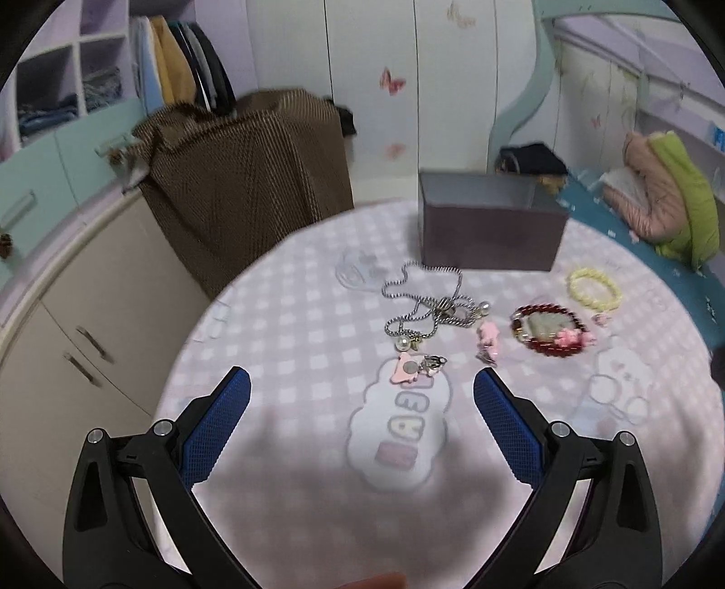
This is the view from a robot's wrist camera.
1. How far away does the surface at column 555, row 89 sit from the point where this was shot in metres?
0.892
2. Work out whether the surface at column 541, row 339 or the surface at column 469, row 439 is the more distant one.
surface at column 541, row 339
3. Could you estimate how far the surface at column 242, row 378 is from the camera in metres?
0.102
4. I'd like to know the distance between the surface at column 469, row 439 and the surface at column 543, row 253. In metres, please.
0.190
5. I want to know how far the surface at column 409, row 98 is from the camera. In metres, please.
1.061
6. If I'm looking through this camera, how far away is the surface at column 543, row 253 in metres?
0.229
